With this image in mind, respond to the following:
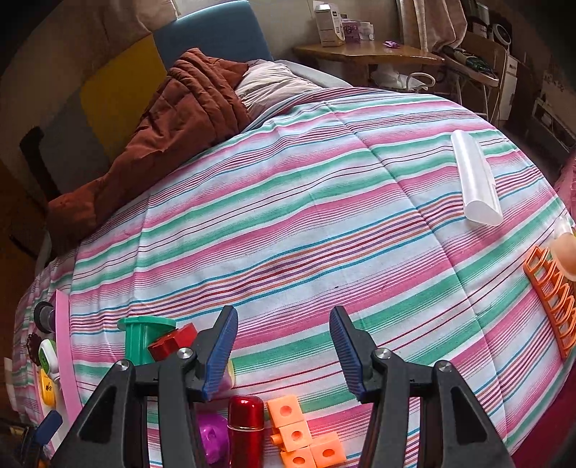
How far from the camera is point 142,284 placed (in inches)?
8.79

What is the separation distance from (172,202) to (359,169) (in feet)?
0.832

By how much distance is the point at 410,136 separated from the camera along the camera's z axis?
25.1 cm

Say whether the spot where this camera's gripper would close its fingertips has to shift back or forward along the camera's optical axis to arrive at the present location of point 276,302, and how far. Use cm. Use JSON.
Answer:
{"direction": "forward", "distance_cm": 5.2}

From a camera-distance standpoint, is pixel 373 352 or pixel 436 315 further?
pixel 436 315

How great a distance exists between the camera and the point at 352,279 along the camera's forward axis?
177 mm

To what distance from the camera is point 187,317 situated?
192mm

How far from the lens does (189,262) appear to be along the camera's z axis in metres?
0.226

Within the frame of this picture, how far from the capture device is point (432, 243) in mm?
172

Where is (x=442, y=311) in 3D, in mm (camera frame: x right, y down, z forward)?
(129, 49, 141)

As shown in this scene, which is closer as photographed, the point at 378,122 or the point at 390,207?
the point at 390,207

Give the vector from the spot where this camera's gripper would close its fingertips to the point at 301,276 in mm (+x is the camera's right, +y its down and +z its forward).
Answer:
(15, -15, 60)

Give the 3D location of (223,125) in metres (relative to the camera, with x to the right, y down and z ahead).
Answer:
(-0.104, -0.219, 0.332)

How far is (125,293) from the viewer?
0.223m

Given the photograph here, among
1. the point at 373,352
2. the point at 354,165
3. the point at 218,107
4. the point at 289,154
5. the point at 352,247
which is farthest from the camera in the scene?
the point at 218,107

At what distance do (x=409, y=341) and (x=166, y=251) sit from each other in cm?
26.6

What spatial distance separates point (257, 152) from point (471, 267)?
299 mm

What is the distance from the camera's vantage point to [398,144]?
246mm

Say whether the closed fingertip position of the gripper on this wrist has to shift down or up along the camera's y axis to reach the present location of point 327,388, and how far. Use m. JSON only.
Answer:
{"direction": "down", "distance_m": 0.064}

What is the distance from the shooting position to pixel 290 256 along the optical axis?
0.656 ft

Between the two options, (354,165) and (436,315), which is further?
(354,165)

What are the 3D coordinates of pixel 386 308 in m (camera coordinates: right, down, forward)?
(0.082, 0.045, 0.157)

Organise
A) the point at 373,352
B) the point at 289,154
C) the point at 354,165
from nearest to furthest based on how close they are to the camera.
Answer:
the point at 373,352 → the point at 354,165 → the point at 289,154

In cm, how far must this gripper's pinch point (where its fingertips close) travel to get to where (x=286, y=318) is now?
4.7

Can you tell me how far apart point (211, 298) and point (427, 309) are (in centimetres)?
18.9

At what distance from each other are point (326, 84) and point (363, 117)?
0.763 ft

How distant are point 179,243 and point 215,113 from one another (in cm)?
24.1
